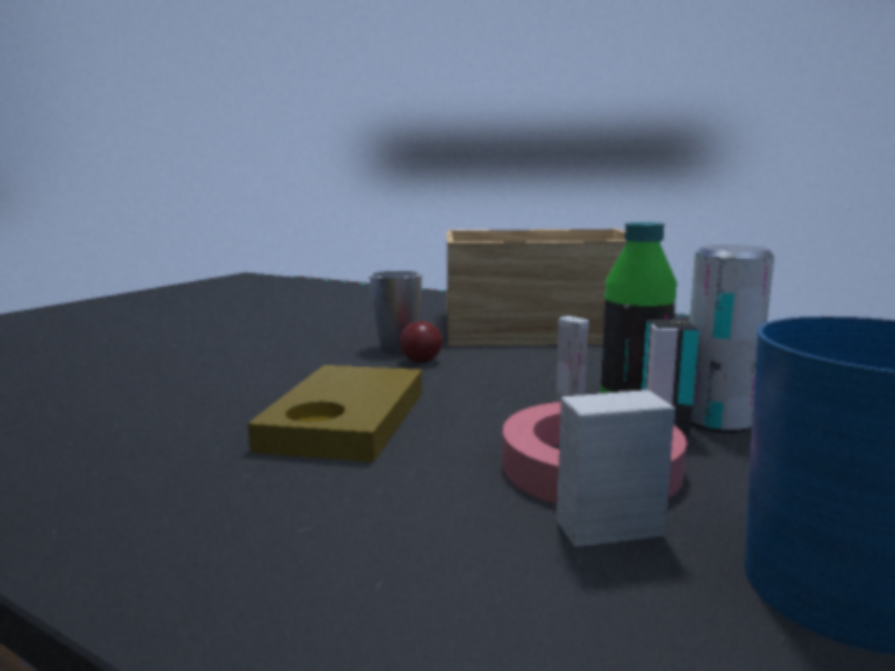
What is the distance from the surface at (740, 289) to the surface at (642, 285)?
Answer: 7.1 cm.
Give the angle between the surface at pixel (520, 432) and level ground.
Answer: 0°.
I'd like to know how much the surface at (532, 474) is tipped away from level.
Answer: 90°.
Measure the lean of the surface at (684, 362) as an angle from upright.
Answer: 0°.
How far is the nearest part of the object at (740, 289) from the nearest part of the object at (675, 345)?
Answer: 0.4 cm.
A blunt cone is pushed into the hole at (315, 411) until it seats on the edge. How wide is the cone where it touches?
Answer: 4.3 cm.
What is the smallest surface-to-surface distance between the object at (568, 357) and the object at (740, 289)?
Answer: 7.4 cm.
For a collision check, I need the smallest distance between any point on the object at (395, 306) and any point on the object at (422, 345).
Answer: 1.2 cm.
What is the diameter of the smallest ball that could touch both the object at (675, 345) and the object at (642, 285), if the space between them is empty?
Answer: 1.9 cm.
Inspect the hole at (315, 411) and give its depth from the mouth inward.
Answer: 1.1 cm.
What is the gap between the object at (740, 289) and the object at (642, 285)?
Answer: 1.5 cm.
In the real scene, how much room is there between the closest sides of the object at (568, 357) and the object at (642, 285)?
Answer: 2.4 cm.
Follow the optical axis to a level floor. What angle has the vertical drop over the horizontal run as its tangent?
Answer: 14°.
